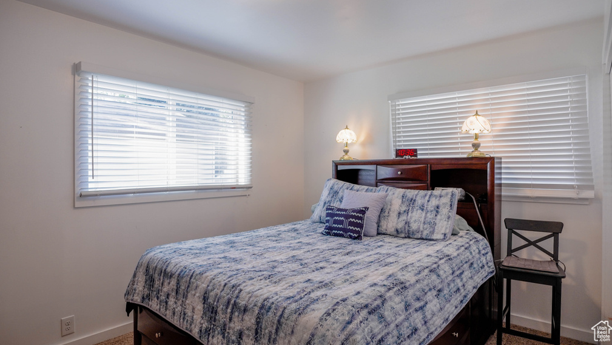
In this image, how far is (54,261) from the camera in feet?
8.03

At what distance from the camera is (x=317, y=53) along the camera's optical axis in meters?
3.33

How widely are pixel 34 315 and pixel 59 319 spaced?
0.52 feet

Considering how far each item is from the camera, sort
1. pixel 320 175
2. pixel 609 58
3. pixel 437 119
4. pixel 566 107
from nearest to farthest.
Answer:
1. pixel 609 58
2. pixel 566 107
3. pixel 437 119
4. pixel 320 175

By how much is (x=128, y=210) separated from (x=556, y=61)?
3733mm

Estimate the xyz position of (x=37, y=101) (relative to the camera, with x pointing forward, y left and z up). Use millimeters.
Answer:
(2375, 1882, 499)

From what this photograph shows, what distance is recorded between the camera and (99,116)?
2.64 meters

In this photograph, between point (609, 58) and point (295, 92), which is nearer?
point (609, 58)

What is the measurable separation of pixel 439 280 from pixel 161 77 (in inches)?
108

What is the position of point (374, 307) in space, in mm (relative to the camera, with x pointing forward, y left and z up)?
(1335, -271, -531)

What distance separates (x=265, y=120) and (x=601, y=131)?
309 centimetres

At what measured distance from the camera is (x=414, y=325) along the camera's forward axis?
4.86 feet

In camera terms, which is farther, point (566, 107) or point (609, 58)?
point (566, 107)

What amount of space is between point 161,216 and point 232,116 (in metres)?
1.25

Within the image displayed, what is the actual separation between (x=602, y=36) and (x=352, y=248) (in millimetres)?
2503

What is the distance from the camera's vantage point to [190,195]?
325 centimetres

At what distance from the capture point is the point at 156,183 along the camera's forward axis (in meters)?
2.99

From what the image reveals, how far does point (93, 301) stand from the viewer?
2.64 meters

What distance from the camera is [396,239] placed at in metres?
2.51

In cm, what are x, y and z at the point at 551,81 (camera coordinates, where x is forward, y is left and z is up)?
(277, -202, 74)

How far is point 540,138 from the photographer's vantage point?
2813 mm

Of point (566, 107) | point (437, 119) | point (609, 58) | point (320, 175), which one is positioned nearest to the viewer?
point (609, 58)

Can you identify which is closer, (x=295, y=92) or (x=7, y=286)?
(x=7, y=286)
